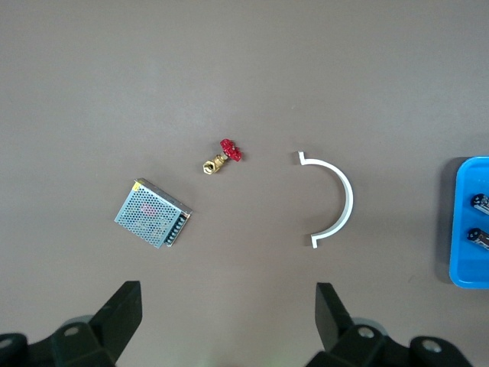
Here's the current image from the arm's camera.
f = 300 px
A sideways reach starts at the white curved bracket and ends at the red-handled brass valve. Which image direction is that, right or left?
left
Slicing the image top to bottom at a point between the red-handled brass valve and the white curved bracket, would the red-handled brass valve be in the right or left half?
left
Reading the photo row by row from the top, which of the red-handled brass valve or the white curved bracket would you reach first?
the red-handled brass valve
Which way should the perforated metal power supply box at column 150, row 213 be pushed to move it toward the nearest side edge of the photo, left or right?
left
